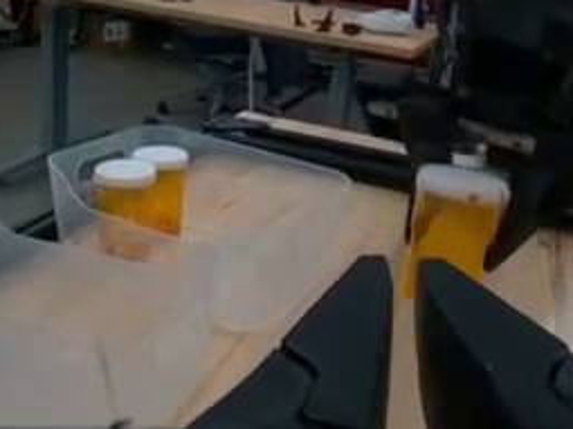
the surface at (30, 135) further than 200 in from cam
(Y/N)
N
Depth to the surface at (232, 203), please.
70.4 cm
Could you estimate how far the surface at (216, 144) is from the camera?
80.0 cm
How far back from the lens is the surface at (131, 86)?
393.5 cm
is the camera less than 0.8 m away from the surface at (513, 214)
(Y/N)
Y
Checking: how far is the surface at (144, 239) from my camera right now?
50.4 cm
